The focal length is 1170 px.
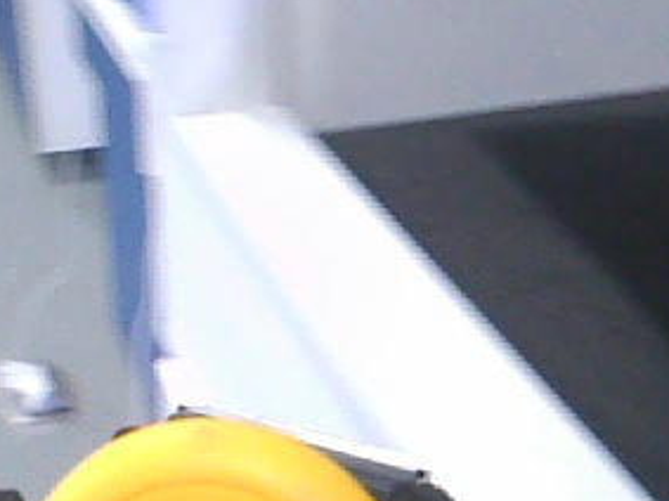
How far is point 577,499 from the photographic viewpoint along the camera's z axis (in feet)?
1.32

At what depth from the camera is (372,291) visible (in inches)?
20.21

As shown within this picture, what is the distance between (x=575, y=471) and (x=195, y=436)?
0.33 m

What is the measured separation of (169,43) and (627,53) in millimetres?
306

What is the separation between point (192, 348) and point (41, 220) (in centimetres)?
162.2

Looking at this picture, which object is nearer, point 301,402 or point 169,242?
point 301,402

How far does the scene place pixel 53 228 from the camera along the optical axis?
2.21m

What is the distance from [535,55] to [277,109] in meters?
0.18

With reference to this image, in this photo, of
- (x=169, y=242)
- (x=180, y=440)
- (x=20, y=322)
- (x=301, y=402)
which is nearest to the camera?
(x=180, y=440)

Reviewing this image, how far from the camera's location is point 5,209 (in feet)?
7.46

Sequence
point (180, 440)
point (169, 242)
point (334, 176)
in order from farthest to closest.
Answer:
point (169, 242)
point (334, 176)
point (180, 440)

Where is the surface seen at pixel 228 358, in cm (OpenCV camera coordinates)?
(-5.7, 5.8, 62.7)

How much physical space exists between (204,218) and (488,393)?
0.23 metres

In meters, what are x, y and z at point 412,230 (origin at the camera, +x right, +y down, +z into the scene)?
(0.040, -0.010, 0.612)

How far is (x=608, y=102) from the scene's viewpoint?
769 millimetres

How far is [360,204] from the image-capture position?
0.62m

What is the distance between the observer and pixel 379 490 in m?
0.12

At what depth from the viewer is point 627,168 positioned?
68.9 cm

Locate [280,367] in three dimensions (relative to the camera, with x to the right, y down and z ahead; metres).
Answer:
(-0.025, 0.054, 0.542)

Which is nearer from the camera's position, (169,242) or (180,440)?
(180,440)

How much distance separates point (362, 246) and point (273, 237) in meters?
0.04

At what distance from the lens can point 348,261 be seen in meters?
0.54
